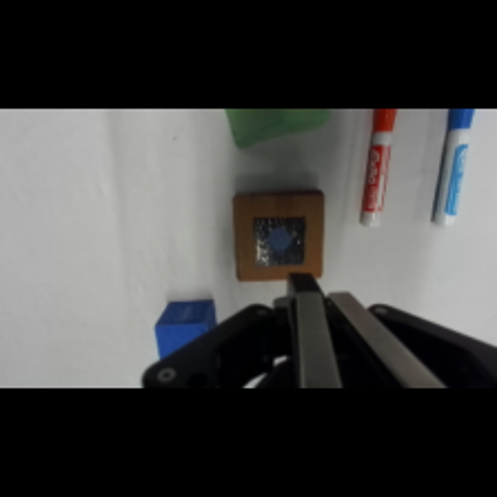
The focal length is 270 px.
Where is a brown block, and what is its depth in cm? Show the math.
Pixel: (276, 236)
Endpoints: (277, 193), (281, 279)
Size in pixels = sqrt((281 - 277)^2 + (279 - 193)^2) = 86 px
Physical size ≈ 9.1 cm
Distance from the camera = focal length * physical size / size in pixels = 270 * 9.1 / 86 = 28.6 cm
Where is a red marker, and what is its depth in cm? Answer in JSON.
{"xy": [376, 178], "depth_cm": 28.5}
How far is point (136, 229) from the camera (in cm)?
31.0
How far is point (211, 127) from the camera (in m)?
0.280
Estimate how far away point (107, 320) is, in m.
0.342
